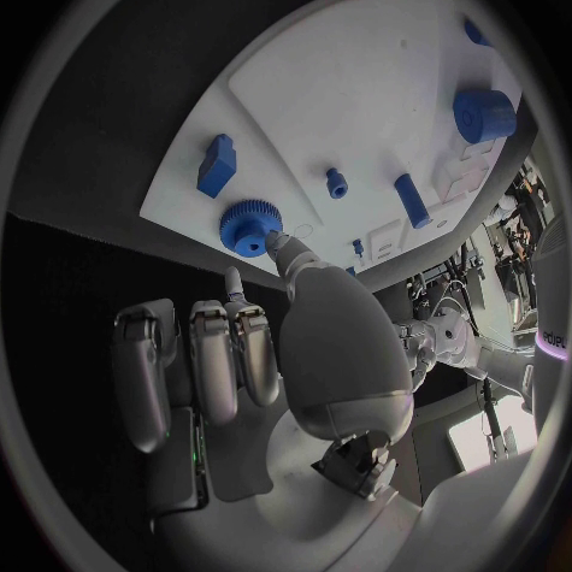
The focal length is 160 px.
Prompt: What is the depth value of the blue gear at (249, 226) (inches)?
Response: 5.1 inches

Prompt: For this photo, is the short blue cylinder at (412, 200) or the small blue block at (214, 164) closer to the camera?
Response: The small blue block

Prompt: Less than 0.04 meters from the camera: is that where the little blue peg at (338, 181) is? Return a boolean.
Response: False

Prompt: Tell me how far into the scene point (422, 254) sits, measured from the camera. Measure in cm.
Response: 37.7 centimeters

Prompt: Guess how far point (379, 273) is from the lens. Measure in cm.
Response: 44.9 centimeters

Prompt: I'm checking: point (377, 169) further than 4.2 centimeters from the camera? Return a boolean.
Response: True

